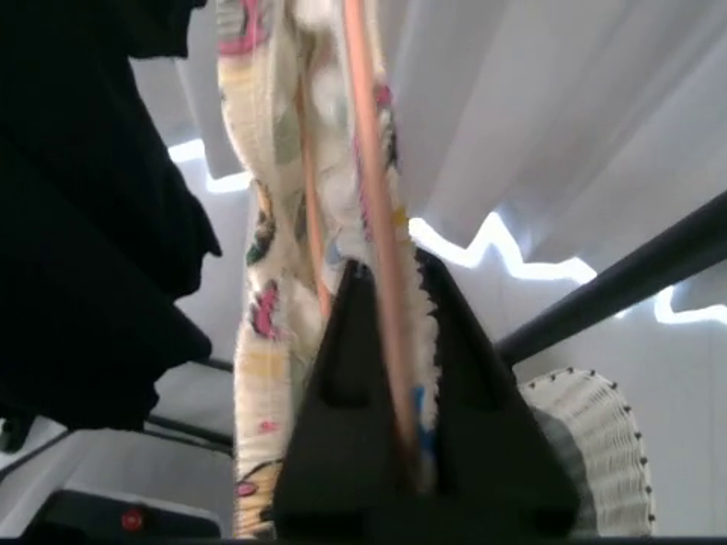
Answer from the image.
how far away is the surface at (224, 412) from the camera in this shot Its depth is about 1052 mm.
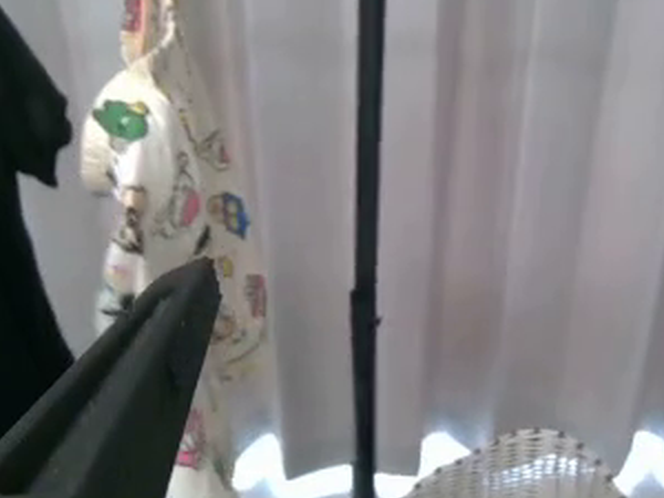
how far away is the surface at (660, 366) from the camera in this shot Its depth is about 1298 mm.
